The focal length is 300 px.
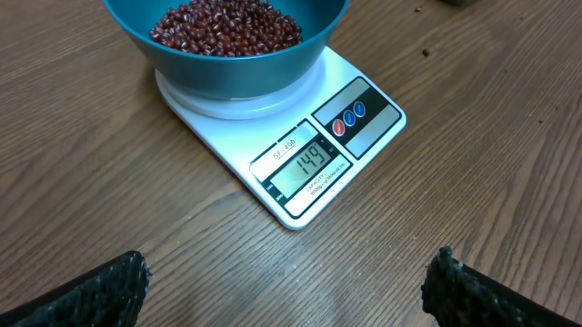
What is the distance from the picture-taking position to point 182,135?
257mm

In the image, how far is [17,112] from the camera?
0.834 feet

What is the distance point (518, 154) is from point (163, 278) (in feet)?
1.071

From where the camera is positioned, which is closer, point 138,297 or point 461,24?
point 138,297

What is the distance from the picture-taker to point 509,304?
0.209ft

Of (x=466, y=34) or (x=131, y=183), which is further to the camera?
(x=466, y=34)

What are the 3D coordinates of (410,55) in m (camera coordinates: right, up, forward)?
(0.131, 0.120, 0.324)

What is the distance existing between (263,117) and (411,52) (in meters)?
0.198

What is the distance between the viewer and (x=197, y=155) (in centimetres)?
24.9

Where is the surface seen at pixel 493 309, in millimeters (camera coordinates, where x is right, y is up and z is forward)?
(47, -34, 68)

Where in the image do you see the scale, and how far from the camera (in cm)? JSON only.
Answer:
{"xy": [300, 173], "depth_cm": 23.0}

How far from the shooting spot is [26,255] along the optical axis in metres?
0.204

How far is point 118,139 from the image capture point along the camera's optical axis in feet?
0.820

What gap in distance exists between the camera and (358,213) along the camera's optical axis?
238mm

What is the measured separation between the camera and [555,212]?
10.00 inches

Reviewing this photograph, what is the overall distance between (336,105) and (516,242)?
186mm

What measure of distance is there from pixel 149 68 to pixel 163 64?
12.2 cm

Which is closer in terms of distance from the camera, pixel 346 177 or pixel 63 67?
pixel 346 177
